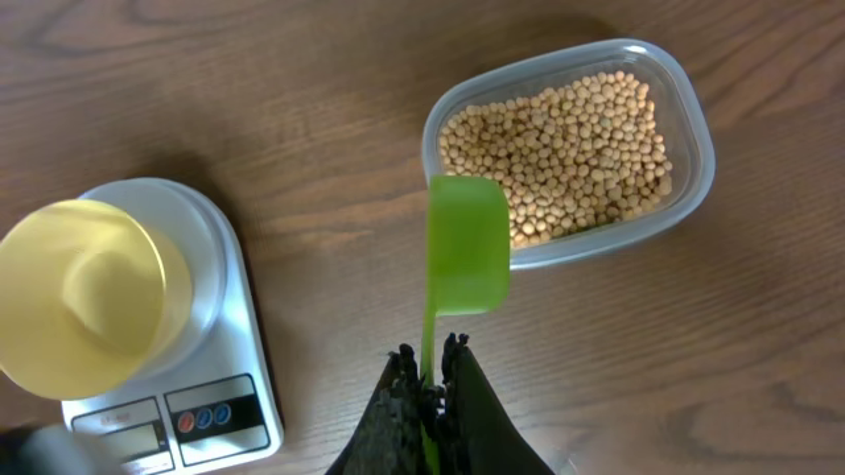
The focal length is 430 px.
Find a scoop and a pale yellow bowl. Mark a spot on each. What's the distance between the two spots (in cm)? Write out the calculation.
Scoop: pixel (468, 203), depth ≈ 11.1 cm
Pale yellow bowl: pixel (95, 276), depth ≈ 29.2 cm
Offset in the image plane ≈ 23.8 cm
Depth offset = 29.2 − 11.1 = 18.1 cm
Total distance = √(offset in the image plane² + depth offset²) = √(23.8² + 18.1²) = 29.9 cm
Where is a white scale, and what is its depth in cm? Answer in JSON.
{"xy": [186, 421], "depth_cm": 30.2}
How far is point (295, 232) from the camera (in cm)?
33.0
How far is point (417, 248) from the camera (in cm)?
32.1
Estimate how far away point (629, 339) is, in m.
0.302
